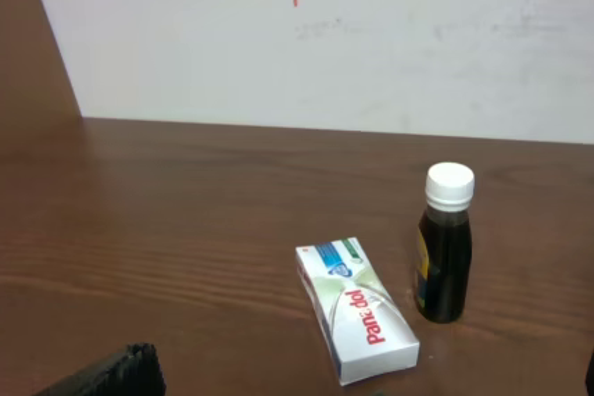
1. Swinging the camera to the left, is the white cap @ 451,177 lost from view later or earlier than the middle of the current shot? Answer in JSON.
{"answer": "earlier"}
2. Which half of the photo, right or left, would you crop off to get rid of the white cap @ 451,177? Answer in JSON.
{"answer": "right"}
